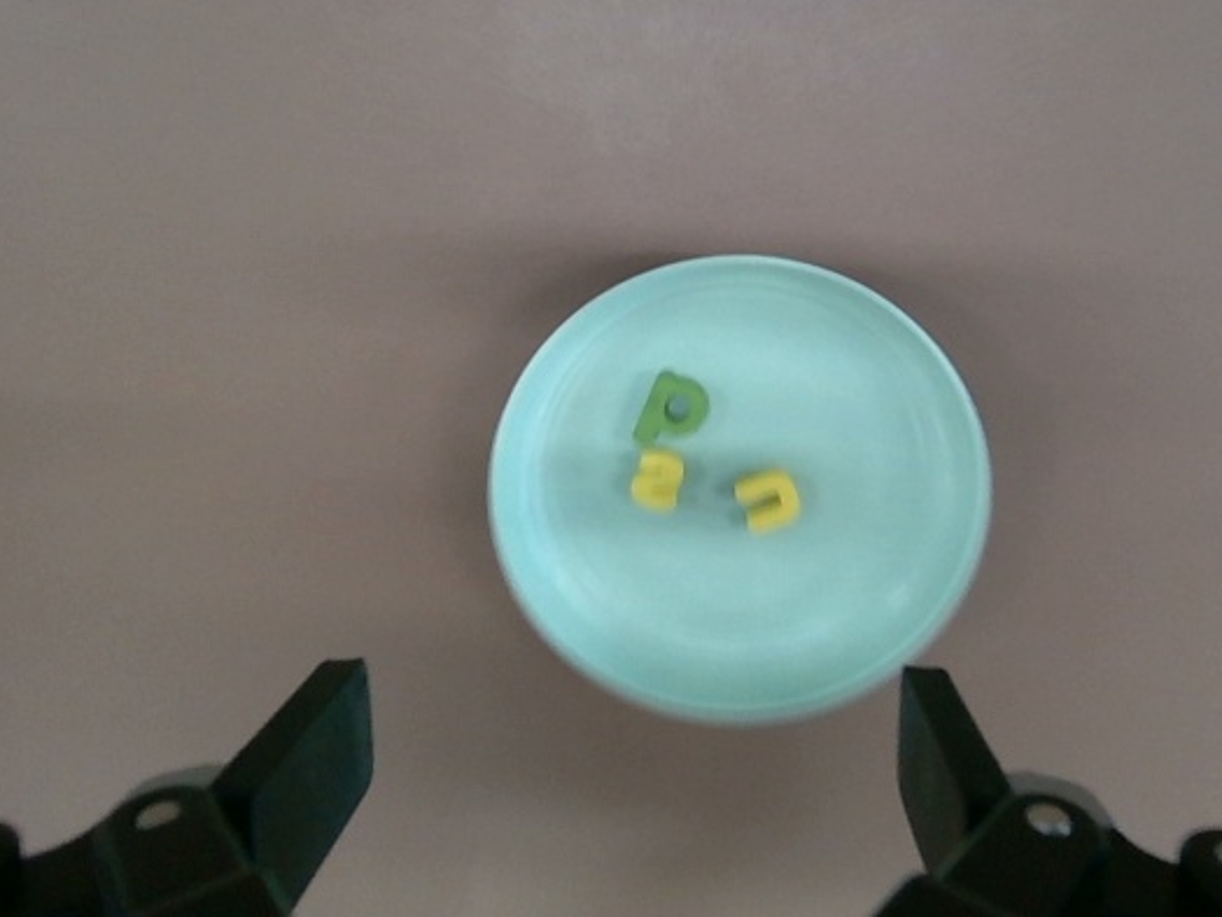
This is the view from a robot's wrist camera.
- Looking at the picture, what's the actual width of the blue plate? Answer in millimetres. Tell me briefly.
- For the blue plate, the width is 197 millimeters.
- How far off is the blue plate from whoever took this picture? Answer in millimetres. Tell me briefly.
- The blue plate appears at a camera distance of 388 millimeters.
